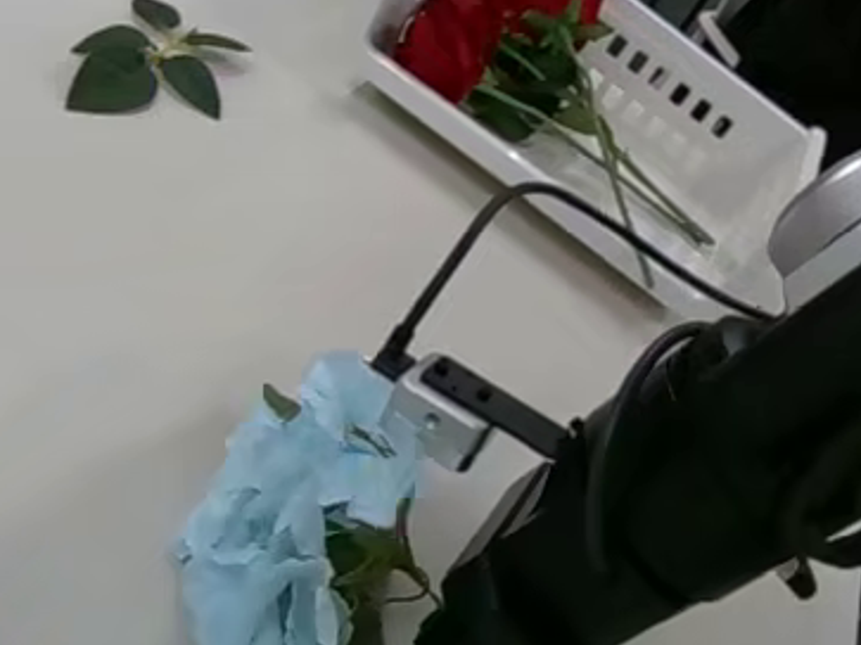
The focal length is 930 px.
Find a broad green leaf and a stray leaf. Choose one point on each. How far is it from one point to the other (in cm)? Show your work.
Broad green leaf: pixel (193, 81), depth: about 62.1 cm
Stray leaf: pixel (100, 81), depth: about 57.2 cm
Difference in the image plane: about 4.5 cm
Depth difference = 62.1 - 57.2 = 4.9 cm
Total distance = sqrt(difference in the image plane^2 + depth difference^2) = sqrt(4.5^2 + 4.9^2) = 6.7 cm
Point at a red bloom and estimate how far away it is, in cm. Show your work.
Pixel: (449, 43)
Edges: (422, 7), (491, 53)
Apparent size = sqrt((491 - 422)^2 + (53 - 7)^2) = 83 px
Physical size: about 6.3 cm
Distance = focal length * physical size / apparent size = 930 * 6.3 / 83 = 70.6 cm
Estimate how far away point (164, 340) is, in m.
0.473
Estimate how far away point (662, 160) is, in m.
0.891
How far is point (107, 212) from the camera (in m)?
0.511
